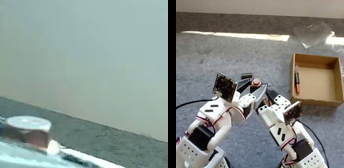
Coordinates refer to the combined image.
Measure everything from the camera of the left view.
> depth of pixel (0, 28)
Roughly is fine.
0.62 m
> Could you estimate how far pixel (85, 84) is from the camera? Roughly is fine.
0.56 m
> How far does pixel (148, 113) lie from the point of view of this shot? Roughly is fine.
0.52 m
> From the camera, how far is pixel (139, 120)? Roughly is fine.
0.53 m
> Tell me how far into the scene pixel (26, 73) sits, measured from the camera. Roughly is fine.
0.61 m
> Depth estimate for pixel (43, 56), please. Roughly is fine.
0.59 m
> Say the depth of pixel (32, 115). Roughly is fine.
0.57 m
